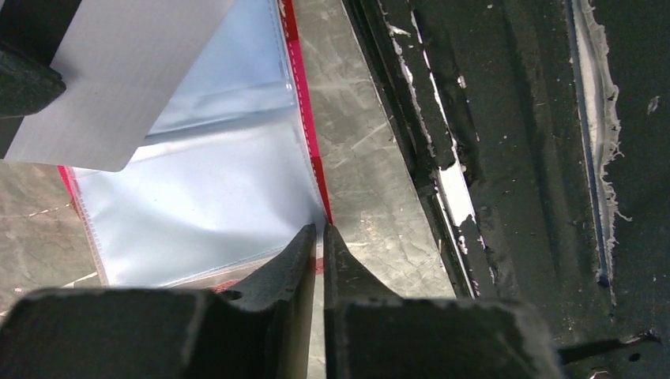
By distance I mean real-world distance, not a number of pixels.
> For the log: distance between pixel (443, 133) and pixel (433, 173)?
Just about 1.8 centimetres.
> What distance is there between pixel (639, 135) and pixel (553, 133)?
That's roughly 3.3 centimetres.
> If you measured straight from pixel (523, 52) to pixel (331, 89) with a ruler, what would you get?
It's about 7.3 centimetres.
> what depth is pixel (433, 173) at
Roughly 14.6 centimetres.
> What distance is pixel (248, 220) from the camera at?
The depth is 14.7 centimetres.
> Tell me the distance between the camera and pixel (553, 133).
It's 13.9 centimetres away.
